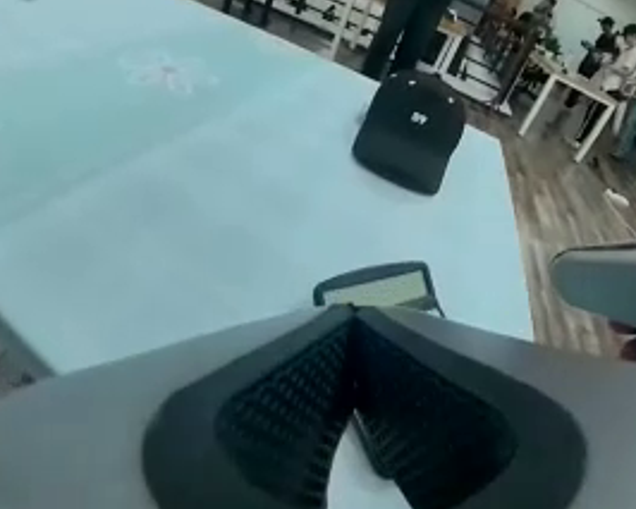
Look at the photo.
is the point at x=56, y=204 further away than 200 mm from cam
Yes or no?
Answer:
Yes
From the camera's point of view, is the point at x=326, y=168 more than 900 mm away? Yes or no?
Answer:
No
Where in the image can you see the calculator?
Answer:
x=378, y=290
